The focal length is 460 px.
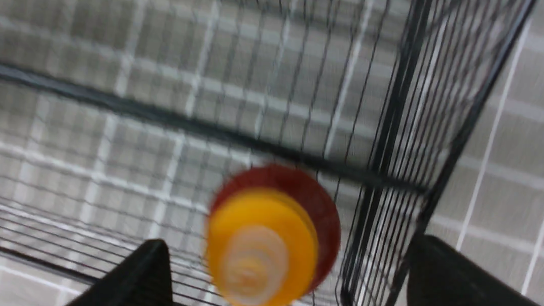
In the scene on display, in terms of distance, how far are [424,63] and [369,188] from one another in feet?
0.294

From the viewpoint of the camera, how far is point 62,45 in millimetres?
312

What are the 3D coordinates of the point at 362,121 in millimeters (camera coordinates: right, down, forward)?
(60, -21, 306)

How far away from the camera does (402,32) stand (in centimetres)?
30.4

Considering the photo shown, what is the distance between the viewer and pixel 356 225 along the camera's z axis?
12.09 inches

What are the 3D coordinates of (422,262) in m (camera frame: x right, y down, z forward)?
(0.034, 0.025, 0.105)

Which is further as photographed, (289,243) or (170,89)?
(170,89)

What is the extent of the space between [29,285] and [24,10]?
18.7 centimetres

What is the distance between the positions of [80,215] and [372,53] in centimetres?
22.5

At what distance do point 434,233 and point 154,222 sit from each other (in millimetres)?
187

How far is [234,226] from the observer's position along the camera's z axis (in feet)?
0.461

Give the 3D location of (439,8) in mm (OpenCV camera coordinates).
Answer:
(110, -95, 302)

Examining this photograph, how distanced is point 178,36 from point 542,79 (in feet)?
0.790

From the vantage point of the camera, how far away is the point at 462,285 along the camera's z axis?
88 mm

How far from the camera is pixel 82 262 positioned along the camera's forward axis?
1.033 ft

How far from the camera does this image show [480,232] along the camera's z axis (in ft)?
0.995

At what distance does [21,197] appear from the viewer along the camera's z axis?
0.316m

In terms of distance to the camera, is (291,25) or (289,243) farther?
(291,25)

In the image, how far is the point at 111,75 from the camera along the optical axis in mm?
311

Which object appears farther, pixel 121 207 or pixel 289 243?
pixel 121 207

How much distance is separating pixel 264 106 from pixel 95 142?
117mm
